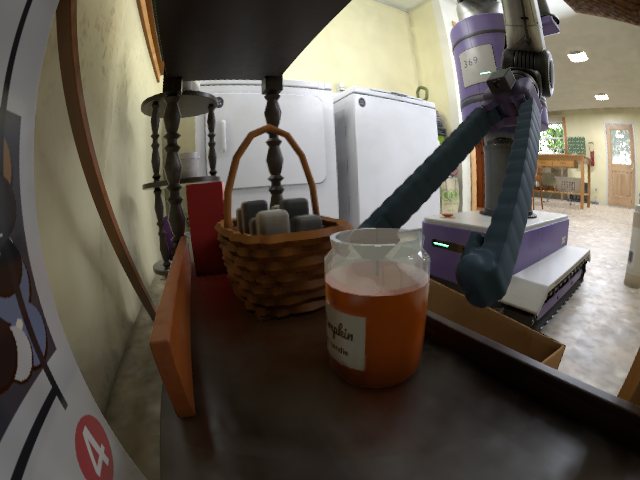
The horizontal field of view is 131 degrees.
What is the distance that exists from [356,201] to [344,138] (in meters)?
0.393

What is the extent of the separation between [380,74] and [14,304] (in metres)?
2.901

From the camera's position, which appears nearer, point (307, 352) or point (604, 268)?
point (307, 352)

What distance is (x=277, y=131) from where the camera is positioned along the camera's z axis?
41.3 centimetres

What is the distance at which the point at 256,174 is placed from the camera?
4.286 feet

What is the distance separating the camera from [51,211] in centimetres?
28.4

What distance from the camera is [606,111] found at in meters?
3.658

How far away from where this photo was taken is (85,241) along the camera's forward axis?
1.353ft

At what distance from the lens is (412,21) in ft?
7.738

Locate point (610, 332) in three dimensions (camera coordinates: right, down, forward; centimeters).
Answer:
(71.7, 22.8, 39.3)

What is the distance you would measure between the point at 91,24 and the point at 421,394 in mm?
818

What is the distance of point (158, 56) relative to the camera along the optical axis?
1.114m

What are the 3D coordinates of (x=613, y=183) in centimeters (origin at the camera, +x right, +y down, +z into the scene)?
(706.8, -136.1, 395.8)

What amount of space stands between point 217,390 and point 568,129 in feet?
28.022

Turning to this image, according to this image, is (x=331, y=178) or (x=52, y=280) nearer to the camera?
(x=52, y=280)

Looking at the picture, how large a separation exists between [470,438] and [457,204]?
8.408 feet

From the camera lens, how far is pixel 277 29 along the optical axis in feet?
1.347

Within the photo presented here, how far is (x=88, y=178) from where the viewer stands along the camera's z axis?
321 mm

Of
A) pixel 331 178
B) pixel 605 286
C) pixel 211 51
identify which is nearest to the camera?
pixel 211 51

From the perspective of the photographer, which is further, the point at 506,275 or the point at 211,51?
the point at 211,51

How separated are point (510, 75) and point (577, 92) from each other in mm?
6699

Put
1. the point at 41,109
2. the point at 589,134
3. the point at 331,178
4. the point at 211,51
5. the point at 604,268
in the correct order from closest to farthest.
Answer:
the point at 41,109
the point at 211,51
the point at 604,268
the point at 331,178
the point at 589,134

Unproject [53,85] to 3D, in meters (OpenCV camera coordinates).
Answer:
(-0.418, -0.242, 0.246)
